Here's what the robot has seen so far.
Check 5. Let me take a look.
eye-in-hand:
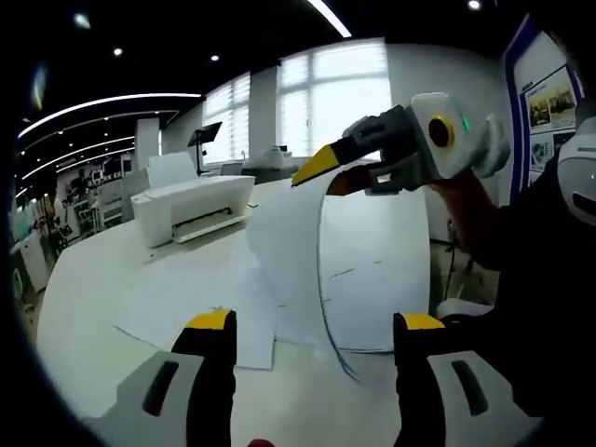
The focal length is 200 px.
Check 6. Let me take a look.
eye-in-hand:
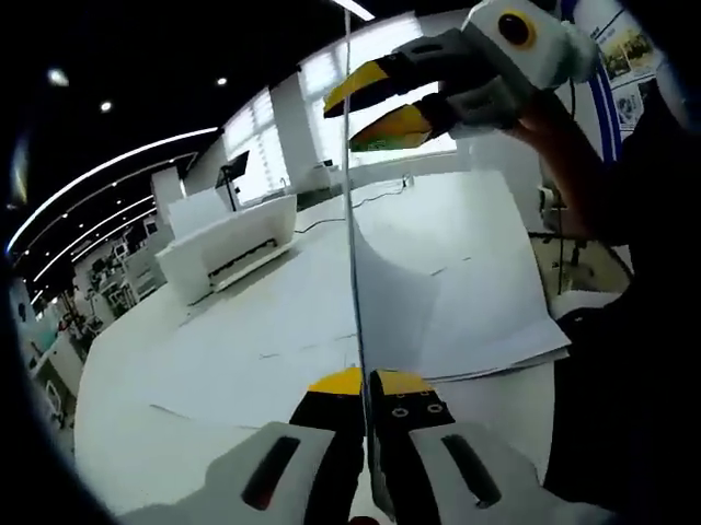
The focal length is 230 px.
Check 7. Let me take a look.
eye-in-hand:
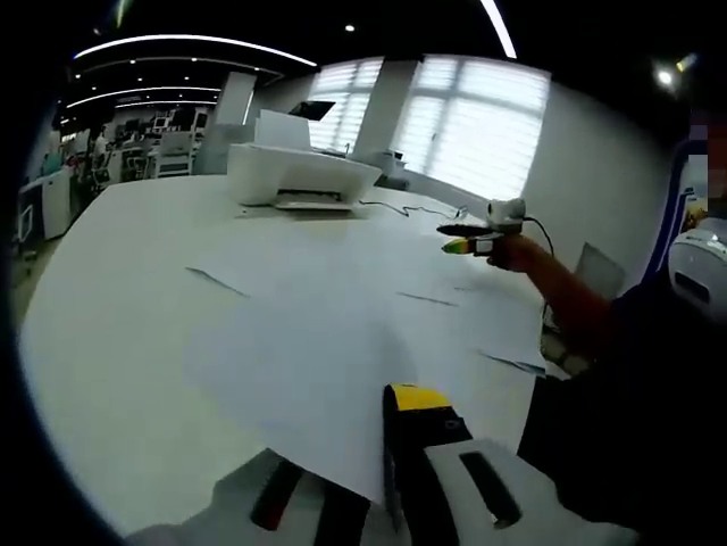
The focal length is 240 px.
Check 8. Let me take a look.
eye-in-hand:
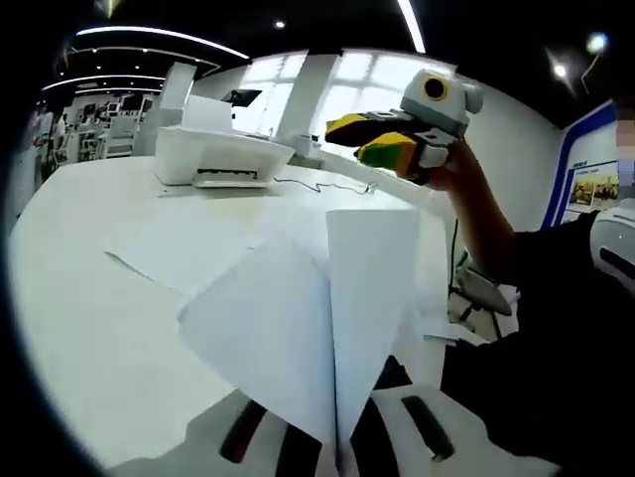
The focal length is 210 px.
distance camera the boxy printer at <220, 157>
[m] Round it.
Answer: 0.5 m
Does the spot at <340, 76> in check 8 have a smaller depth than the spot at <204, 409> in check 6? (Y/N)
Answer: N
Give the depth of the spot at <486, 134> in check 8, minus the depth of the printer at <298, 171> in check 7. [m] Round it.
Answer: 1.2 m
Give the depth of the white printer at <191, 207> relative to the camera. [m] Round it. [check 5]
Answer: 0.5 m
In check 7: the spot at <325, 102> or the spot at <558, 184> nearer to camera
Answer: the spot at <558, 184>
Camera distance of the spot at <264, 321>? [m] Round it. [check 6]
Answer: 0.3 m
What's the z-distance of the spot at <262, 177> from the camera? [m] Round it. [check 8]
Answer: 0.7 m
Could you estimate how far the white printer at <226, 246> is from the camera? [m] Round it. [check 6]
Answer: 0.5 m
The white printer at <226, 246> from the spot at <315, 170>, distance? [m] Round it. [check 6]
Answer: 2.1 m
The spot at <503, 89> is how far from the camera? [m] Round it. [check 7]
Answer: 1.8 m
